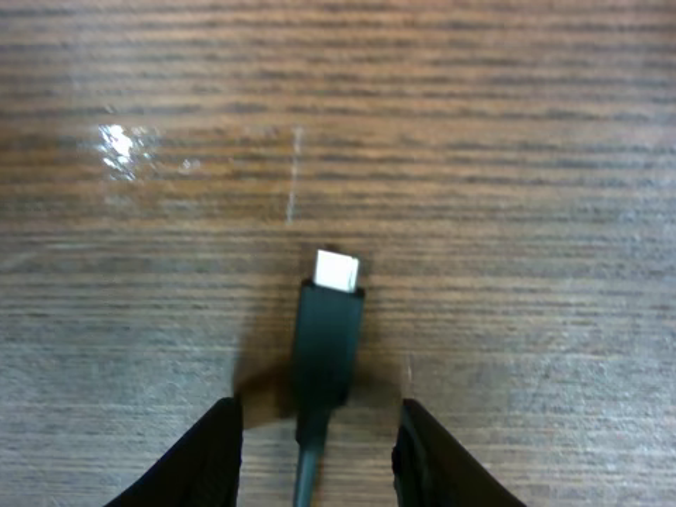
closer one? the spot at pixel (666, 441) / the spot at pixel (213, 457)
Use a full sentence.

Between the spot at pixel (666, 441) and the spot at pixel (213, 457), the one closer to the camera is the spot at pixel (213, 457).

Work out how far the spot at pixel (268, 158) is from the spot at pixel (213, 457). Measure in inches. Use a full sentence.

The distance from the spot at pixel (268, 158) to the spot at pixel (213, 457) is 2.0 inches.

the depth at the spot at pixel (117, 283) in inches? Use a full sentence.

The spot at pixel (117, 283) has a depth from the camera of 3.5 inches.

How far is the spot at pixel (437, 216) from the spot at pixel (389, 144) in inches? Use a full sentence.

A string stretched from the spot at pixel (437, 216) to the spot at pixel (389, 144) would measure 0.6 inches.

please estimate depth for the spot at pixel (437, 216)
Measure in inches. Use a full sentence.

Relative to the camera, the spot at pixel (437, 216) sits at a depth of 3.3 inches.

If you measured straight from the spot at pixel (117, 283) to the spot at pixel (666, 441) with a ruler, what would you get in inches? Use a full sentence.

The estimated distance from the spot at pixel (666, 441) to the spot at pixel (117, 283) is 4.7 inches.

